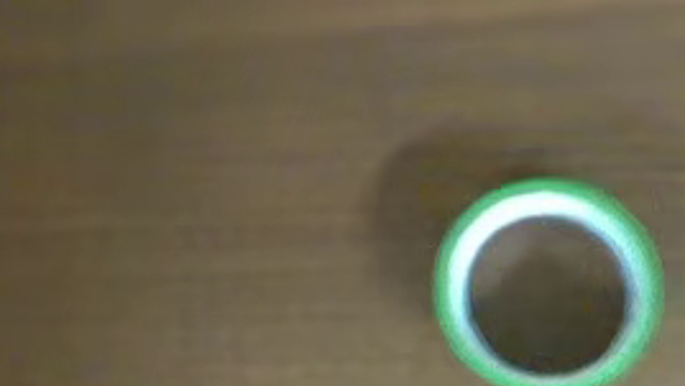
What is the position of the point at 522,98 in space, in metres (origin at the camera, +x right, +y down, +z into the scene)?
(0.090, -0.048, 0.414)

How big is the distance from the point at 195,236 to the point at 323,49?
4.80 inches

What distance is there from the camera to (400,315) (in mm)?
409

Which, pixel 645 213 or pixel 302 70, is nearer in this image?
pixel 645 213

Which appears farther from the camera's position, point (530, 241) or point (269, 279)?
point (269, 279)

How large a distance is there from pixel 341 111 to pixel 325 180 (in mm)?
38

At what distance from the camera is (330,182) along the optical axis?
1.419 ft

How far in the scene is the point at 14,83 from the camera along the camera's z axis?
50.1 centimetres

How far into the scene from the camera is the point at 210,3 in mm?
475

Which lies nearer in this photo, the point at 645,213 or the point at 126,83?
the point at 645,213

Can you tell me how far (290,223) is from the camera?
0.434m

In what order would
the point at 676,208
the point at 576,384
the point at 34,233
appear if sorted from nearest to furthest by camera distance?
1. the point at 576,384
2. the point at 676,208
3. the point at 34,233

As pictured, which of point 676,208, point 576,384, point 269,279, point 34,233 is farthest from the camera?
point 34,233

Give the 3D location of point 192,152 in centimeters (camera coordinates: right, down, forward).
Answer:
(-8.3, -2.3, 45.8)

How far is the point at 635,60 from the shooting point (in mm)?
403

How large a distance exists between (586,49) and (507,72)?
0.132ft

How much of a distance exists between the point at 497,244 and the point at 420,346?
62mm

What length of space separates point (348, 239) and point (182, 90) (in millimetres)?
131

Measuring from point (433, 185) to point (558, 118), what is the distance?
70 millimetres

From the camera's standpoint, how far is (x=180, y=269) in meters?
0.446

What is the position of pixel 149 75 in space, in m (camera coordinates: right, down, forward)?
(-0.111, -0.068, 0.476)

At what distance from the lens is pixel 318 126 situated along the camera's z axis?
0.441 metres

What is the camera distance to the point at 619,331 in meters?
0.381
